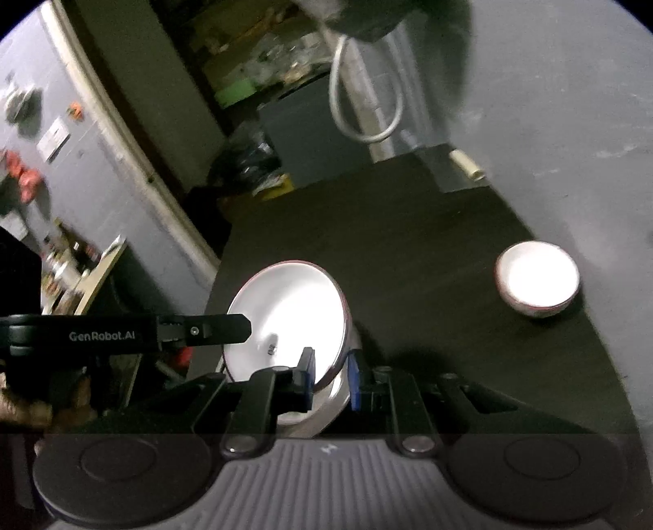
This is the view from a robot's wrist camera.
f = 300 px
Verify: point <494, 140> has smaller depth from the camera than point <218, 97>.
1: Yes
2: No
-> 1: Yes
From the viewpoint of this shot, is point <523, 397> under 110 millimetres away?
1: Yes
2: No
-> 2: No
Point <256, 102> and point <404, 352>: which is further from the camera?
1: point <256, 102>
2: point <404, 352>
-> 1: point <256, 102>
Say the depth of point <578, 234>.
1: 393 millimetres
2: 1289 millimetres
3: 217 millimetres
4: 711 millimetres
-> 3: 217 millimetres
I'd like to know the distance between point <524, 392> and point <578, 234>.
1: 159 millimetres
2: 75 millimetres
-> 1: 159 millimetres
